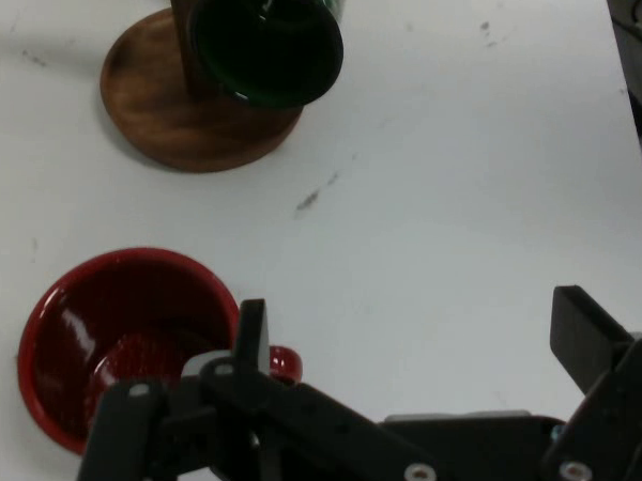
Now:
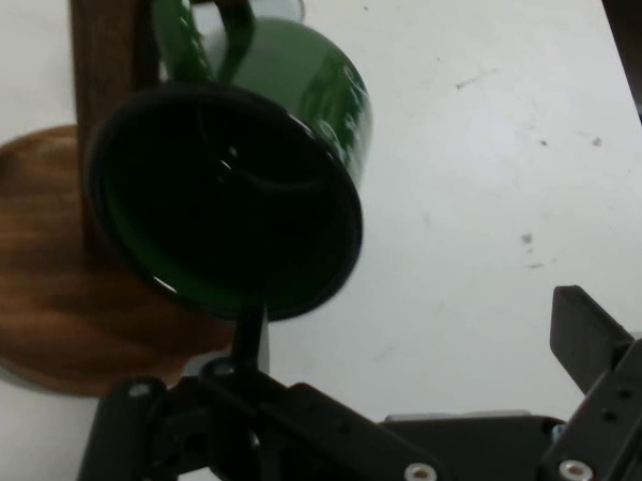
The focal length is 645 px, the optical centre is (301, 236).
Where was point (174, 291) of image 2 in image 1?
[247, 98]
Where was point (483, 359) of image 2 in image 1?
[453, 113]
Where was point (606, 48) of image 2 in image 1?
out of view
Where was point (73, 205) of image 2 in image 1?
[174, 64]
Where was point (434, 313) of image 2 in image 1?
[419, 90]
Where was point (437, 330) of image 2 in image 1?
[421, 100]
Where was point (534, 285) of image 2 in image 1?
[490, 58]
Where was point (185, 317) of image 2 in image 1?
[258, 119]
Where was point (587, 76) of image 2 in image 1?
out of view
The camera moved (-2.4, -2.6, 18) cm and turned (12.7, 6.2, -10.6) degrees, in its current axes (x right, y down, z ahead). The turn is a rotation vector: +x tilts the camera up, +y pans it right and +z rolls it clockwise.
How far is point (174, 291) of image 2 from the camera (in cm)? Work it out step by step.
In image 1: (247, 98)
Lens distortion: small
With the camera's turn undone = (247, 98) rotated by (-12.7, -6.2, 10.6) degrees = (191, 228)
Parallax in y = 228 - 291 = -63 px
Pixels from centre = 228 - 236 = -8 px
Depth = (focal length * move down - pixels from centre * move ahead) / parallax = (645 * (-2.6) - (-8) * 18) / (-63) = (-1677 - (-144)) / (-63) = -1533 / (-63) = 24.3 cm
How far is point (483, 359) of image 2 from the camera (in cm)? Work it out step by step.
In image 1: (453, 113)
Lens distortion: small
With the camera's turn undone = (453, 113) rotated by (-12.7, -6.2, 10.6) degrees = (386, 280)
Parallax in x = 386 - 483 = -97 px
Pixels from centre = 386 - 301 = 85 px
Depth = (focal length * move right - pixels from centre * move ahead) / parallax = (645 * (-2.4) - 85 * 18) / (-97) = (-1548 - 1530) / (-97) = -3078 / (-97) = 31.7 cm
